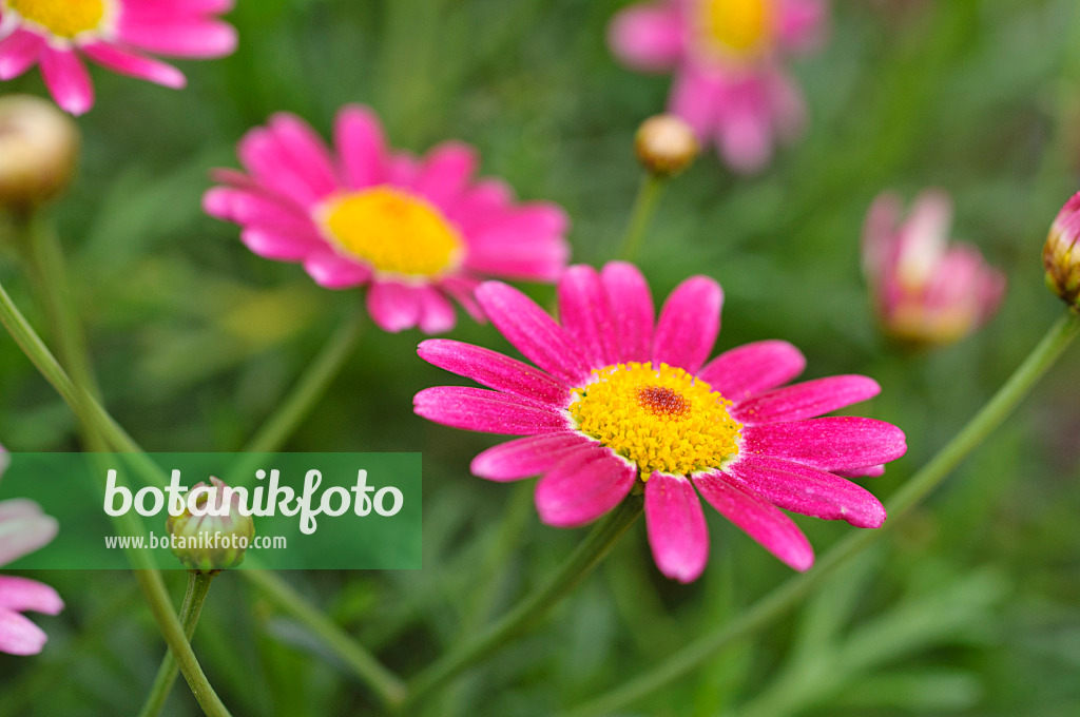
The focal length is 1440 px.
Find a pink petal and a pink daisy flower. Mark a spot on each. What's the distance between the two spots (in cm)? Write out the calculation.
Pink petal: pixel (826, 442), depth ≈ 11.7 cm
Pink daisy flower: pixel (661, 418), depth ≈ 11.7 cm
Difference across the image ≈ 1.4 cm
Depth difference = 11.7 - 11.7 = 0.0 cm
Distance = √(difference across the image² + depth difference²) = √(1.4² + 0.0²) = 1.4 cm
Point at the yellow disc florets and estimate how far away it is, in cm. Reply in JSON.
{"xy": [658, 417], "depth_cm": 11.7}
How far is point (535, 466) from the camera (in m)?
0.107
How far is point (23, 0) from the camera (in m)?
0.129
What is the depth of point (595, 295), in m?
0.127
